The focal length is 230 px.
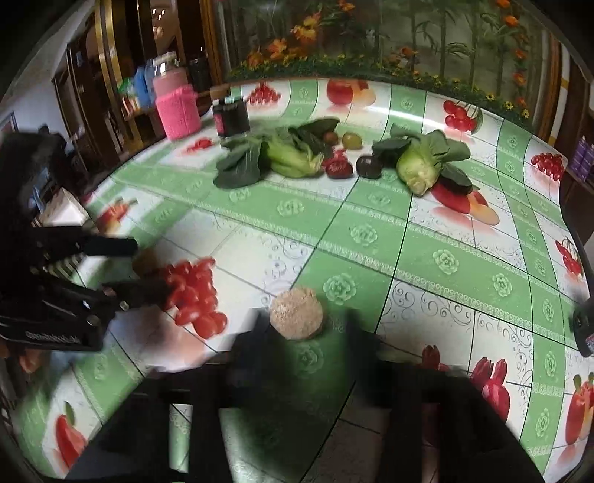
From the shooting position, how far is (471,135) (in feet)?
0.842

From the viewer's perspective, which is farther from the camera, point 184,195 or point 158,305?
point 184,195

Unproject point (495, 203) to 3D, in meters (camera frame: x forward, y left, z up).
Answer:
(0.199, -0.234, 0.063)

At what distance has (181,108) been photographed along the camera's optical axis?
1.054ft

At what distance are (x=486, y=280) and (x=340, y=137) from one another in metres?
0.263

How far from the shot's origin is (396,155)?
20.9 centimetres

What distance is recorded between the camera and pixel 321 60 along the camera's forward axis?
83.0 cm

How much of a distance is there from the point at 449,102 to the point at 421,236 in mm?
274

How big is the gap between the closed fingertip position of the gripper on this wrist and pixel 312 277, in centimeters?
3.1

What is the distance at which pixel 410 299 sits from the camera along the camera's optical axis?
0.446ft

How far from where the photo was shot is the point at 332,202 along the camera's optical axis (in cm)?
20.0

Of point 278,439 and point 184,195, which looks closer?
point 278,439

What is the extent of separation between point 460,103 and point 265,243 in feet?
1.198

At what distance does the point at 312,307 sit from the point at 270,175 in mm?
169

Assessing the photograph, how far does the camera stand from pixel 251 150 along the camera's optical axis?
21.4 cm

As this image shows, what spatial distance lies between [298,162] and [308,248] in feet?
0.318

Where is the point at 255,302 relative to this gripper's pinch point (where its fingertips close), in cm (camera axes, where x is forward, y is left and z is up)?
(1.2, 3.1, 0.7)

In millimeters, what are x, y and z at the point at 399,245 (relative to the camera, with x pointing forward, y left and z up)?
(165, -74, 8)

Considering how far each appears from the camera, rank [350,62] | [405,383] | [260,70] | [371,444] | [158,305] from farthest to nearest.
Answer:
[260,70], [350,62], [158,305], [371,444], [405,383]

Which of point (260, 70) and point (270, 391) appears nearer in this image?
point (270, 391)

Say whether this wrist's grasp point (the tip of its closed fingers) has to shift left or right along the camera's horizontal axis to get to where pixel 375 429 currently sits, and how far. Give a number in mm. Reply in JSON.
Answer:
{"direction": "right", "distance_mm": 37}

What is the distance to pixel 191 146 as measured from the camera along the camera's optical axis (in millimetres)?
327

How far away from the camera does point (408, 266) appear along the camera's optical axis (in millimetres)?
152

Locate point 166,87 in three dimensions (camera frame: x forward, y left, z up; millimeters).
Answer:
(280, 252, 310)

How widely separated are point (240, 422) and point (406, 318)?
0.375 feet

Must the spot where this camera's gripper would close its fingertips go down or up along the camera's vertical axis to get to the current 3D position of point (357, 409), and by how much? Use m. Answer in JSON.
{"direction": "down", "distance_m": 0.044}

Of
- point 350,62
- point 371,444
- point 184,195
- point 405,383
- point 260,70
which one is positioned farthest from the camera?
point 260,70
